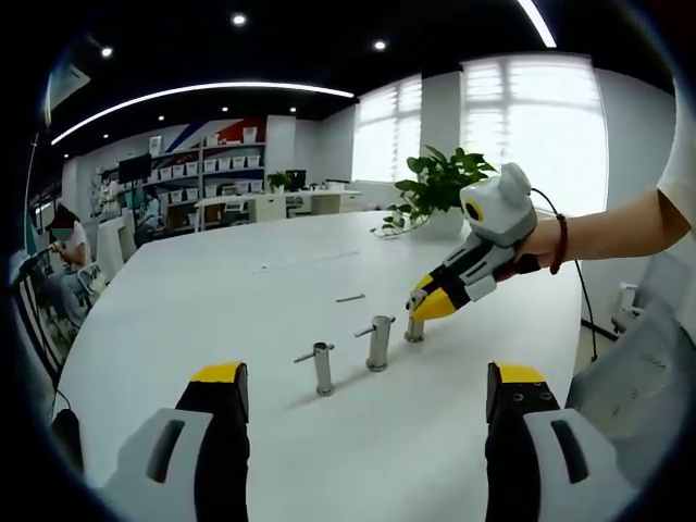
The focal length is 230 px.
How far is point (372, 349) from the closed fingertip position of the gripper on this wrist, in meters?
0.126

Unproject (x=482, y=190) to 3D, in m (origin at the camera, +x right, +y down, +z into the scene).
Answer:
(0.120, -0.075, 0.201)

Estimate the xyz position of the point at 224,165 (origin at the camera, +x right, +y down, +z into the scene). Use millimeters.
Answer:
(-2975, -2126, 3944)

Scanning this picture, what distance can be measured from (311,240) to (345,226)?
0.824ft

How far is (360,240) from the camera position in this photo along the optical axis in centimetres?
74.8

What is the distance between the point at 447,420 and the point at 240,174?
17.515 feet

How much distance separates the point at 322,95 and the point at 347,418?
5.514 meters

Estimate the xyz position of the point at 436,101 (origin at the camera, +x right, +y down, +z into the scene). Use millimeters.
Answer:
(948, -2115, 2320)

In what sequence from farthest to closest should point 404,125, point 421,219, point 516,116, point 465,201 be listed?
1. point 404,125
2. point 516,116
3. point 421,219
4. point 465,201

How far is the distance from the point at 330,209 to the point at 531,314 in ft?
11.277

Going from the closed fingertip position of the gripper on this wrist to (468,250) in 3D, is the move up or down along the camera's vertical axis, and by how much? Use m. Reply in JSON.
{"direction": "up", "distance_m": 0.076}

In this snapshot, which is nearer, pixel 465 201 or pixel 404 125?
pixel 465 201

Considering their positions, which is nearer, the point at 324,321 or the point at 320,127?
the point at 324,321

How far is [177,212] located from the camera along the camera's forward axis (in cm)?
364.8

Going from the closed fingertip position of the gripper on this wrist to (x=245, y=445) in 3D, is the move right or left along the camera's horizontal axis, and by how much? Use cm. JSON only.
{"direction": "left", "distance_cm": 4.9}

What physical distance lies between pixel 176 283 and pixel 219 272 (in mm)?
112

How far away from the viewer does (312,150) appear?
197.81 inches

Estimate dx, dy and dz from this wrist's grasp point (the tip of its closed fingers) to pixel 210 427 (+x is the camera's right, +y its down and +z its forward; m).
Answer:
(-0.053, -0.006, -0.068)

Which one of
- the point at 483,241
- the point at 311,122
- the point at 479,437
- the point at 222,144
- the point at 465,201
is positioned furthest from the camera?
the point at 311,122

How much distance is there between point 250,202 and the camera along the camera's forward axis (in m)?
3.021

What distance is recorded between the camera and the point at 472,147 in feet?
7.127

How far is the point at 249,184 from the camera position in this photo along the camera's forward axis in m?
4.420

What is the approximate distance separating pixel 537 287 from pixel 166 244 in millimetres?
1253

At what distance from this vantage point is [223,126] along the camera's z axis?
3.817 m

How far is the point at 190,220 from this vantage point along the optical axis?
12.630ft

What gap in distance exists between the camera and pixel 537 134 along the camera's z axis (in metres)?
1.500

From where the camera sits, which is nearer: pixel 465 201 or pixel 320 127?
pixel 465 201
